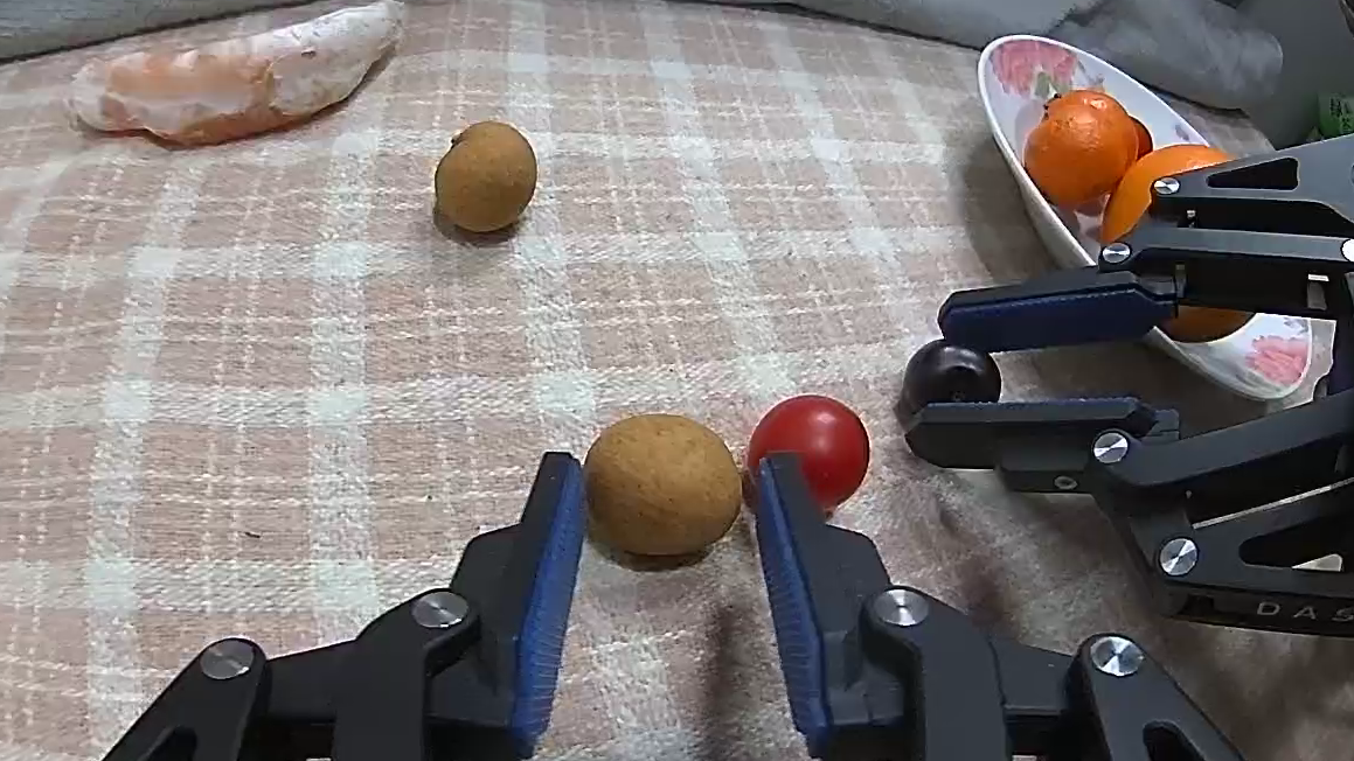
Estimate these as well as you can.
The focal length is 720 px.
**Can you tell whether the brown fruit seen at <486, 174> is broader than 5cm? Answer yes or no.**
no

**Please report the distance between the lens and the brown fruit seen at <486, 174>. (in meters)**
around 0.162m

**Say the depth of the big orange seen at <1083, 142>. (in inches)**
around 7.9in

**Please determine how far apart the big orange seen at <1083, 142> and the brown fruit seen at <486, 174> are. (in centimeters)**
around 18.2cm

